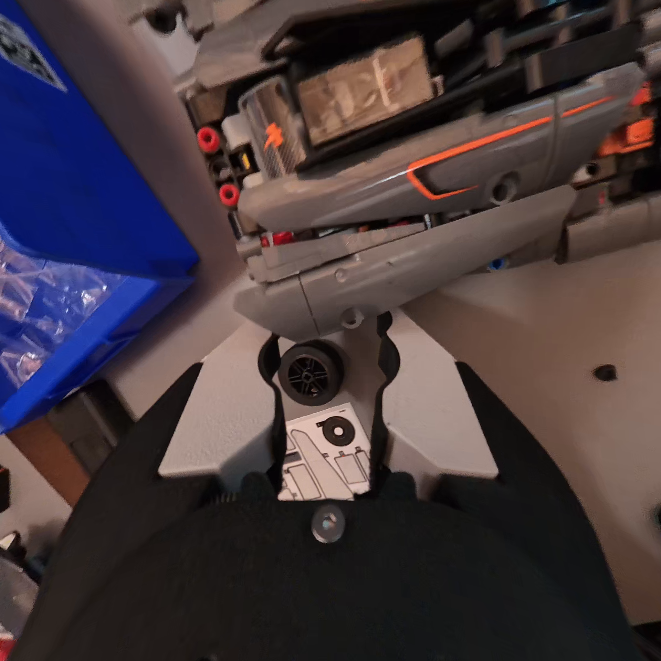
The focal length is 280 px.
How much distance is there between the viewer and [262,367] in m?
0.09

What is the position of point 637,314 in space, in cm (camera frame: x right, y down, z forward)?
(15.4, -0.8, 13.9)

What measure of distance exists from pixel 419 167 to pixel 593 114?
0.04m

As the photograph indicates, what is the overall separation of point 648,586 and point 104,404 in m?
0.40

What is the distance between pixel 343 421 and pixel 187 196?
0.598 feet

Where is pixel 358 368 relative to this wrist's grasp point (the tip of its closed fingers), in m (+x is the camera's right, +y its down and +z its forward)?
(0.019, 0.040, 0.031)

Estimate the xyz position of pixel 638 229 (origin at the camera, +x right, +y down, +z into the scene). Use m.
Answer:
(0.105, -0.034, 0.095)

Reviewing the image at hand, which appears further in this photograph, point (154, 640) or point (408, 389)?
point (408, 389)

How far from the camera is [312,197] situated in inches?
3.03

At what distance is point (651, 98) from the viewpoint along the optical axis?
0.267 ft

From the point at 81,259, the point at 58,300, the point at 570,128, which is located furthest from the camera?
the point at 58,300

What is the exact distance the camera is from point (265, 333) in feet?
0.35

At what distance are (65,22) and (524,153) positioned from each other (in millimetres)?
271

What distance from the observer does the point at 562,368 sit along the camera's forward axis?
0.15m

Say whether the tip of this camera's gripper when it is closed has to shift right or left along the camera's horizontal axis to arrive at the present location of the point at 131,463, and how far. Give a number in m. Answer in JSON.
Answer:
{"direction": "left", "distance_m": 0.045}

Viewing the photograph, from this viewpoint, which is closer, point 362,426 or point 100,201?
point 100,201

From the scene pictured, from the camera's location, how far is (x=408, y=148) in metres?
0.07

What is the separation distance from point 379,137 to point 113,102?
0.20m

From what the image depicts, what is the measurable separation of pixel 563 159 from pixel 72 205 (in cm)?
17.7

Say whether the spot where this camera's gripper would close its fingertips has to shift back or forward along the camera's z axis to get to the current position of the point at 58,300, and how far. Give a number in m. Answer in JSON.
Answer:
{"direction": "forward", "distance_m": 0.063}

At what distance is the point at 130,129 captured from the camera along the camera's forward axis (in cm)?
17.6

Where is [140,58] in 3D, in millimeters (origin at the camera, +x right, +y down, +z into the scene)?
(-112, -161, 164)

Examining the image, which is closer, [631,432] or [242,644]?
[242,644]

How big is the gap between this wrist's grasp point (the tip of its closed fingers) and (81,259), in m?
0.11

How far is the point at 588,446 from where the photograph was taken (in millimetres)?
161

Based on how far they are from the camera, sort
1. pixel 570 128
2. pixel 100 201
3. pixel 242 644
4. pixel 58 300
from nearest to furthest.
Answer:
pixel 242 644, pixel 570 128, pixel 100 201, pixel 58 300

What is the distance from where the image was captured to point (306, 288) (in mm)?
86
